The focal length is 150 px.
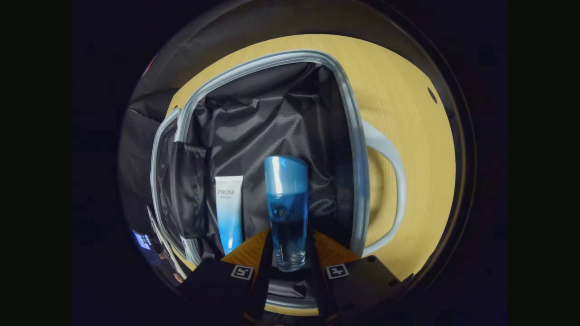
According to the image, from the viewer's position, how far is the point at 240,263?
82mm

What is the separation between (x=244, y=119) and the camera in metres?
0.211

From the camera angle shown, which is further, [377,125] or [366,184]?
[377,125]

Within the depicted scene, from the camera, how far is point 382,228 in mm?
200

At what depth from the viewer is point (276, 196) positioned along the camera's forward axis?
4.74 inches

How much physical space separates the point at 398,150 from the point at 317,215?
18.4cm

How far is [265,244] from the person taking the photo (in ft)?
0.375

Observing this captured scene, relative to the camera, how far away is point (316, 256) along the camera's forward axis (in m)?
0.093

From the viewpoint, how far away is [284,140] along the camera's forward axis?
0.189m

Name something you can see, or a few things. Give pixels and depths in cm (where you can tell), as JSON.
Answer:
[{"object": "tube", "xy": [229, 210]}, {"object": "blue bottle", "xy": [286, 208], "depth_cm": 12.1}]

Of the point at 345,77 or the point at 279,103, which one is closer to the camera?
the point at 345,77

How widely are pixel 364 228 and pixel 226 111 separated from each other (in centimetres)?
27.3

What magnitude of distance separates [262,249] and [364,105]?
0.275 metres

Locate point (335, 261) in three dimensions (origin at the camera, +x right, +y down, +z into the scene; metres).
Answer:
(0.033, 0.067, 0.084)

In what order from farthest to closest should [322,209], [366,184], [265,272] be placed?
1. [322,209]
2. [366,184]
3. [265,272]

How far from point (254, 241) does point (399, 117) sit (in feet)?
0.996

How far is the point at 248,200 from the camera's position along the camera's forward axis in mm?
206

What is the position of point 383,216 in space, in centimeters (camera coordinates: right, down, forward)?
(15.7, 7.4, 20.1)
